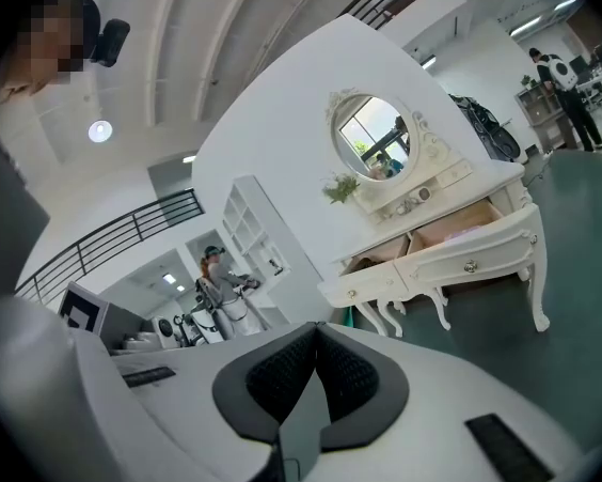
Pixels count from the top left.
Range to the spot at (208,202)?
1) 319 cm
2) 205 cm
1) 319 cm
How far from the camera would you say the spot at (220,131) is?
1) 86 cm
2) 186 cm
2) 186 cm
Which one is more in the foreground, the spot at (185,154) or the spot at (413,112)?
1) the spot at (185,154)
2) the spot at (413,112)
2) the spot at (413,112)
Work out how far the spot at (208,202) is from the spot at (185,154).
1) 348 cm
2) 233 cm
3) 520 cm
2) 233 cm
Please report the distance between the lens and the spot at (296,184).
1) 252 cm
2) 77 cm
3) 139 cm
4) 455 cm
3) 139 cm
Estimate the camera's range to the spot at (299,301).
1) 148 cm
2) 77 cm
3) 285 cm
1) 148 cm
